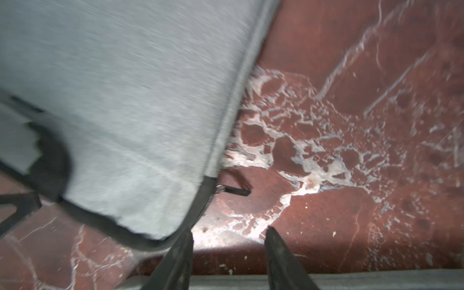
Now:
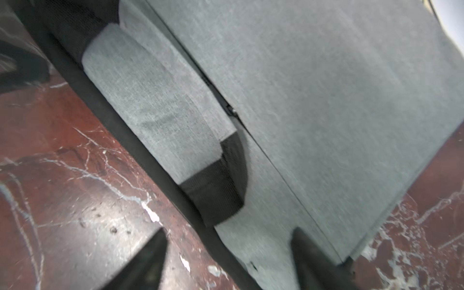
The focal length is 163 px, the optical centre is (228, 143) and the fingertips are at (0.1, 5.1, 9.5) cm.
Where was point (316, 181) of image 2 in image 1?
[127, 123]
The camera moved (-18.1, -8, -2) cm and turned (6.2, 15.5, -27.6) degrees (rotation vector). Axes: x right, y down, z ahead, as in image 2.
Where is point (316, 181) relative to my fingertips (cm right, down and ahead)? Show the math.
In image 1: (127, 123)
Lens distortion: small
With the camera's turn undone = (127, 123) rotated by (-6.2, -15.5, 27.6) degrees = (81, 73)
Parallax in x = 81 − 316 = -235 px
Pixels from centre = 81 − 228 = -147 px
Depth = (focal length × move right − pixels from centre × move ahead) ÷ parallax = (163 × (-18.1) − (-147) × (-2)) ÷ (-235) = (-2950.3 − 294) ÷ (-235) = -3244.3 ÷ (-235) = 13.8 cm
Right of the camera ≈ 7.5 cm
Down from the camera ≈ 3.0 cm
Offset = (right, down, depth) − fingertips = (7.5, 3.0, 13.8) − (0.1, 5.1, 9.5) = (7.4, -2.1, 4.3) cm
If I closed now, would that point be between the fingertips? no
